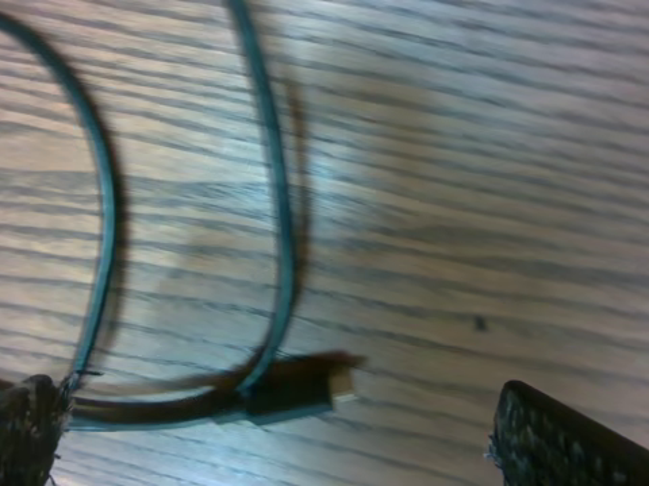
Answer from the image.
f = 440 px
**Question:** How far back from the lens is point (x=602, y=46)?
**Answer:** I'd estimate 10.3 cm.

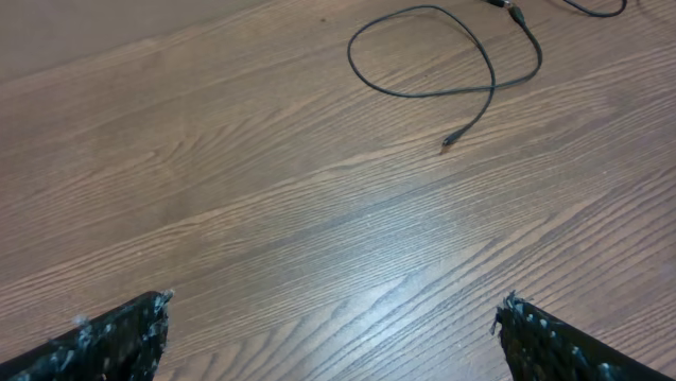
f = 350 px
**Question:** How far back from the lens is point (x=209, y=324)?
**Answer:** I'd estimate 36.1 cm.

